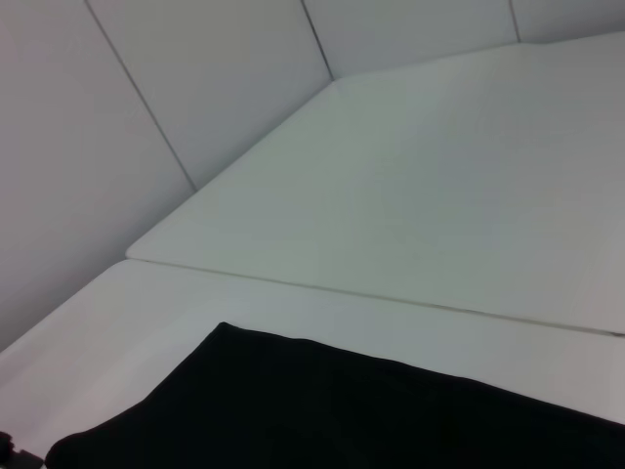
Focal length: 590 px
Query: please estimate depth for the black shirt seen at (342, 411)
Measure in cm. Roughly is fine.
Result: 44
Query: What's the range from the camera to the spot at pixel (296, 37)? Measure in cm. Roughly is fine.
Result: 114
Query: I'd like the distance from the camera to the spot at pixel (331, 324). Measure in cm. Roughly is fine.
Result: 54
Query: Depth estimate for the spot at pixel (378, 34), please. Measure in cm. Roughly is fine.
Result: 108
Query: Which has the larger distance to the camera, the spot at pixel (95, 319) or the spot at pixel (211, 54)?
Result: spot at pixel (211, 54)
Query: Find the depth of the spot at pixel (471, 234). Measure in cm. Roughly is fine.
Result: 57
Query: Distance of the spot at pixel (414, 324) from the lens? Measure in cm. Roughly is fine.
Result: 50
